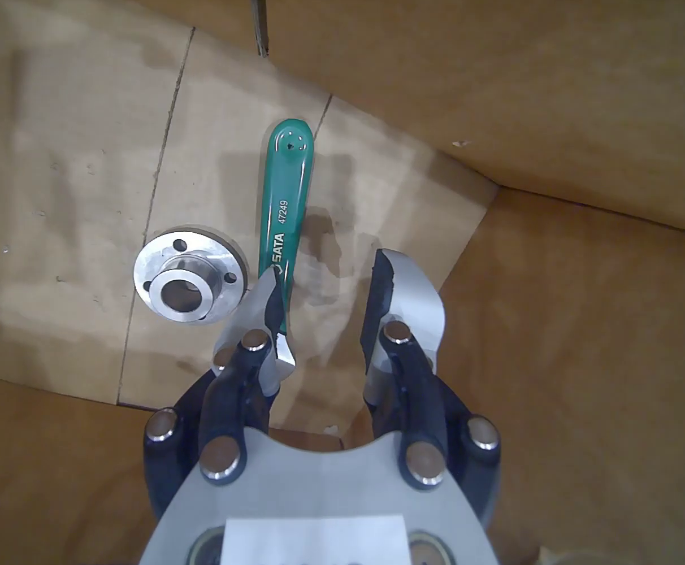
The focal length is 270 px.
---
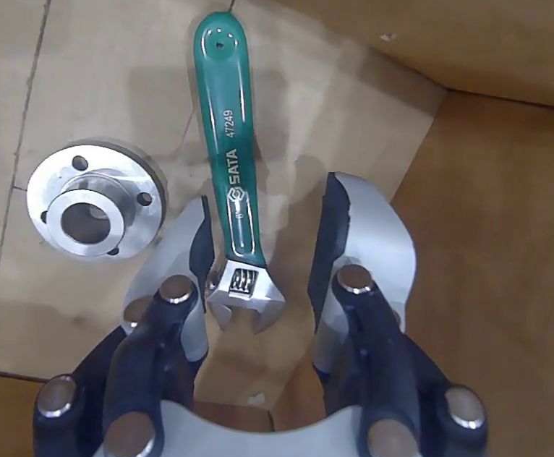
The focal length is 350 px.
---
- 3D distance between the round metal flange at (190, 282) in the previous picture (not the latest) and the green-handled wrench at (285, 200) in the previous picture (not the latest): 2.4 inches
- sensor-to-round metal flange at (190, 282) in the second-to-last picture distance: 5.2 inches
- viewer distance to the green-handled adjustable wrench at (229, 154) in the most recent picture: 5.7 inches
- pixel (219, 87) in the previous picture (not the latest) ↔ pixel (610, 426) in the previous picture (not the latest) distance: 7.8 inches
